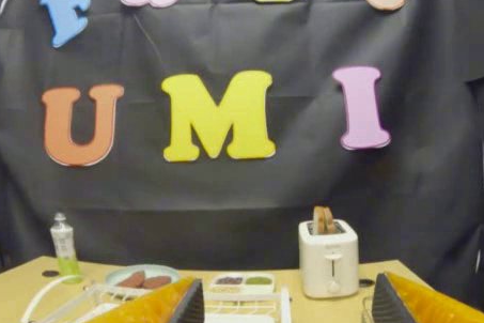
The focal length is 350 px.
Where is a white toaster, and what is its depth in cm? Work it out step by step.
Pixel: (328, 258)
Endpoints: (299, 260), (357, 257)
Size in the image = sqrt((357 - 299)^2 + (260 - 257)^2) = 58 px
Physical size ≈ 12.2 cm
Distance from the camera = focal length * physical size / size in the image = 350 * 12.2 / 58 = 73.6 cm
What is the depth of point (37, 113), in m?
0.969
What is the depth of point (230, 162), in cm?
103.0
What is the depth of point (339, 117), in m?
1.059
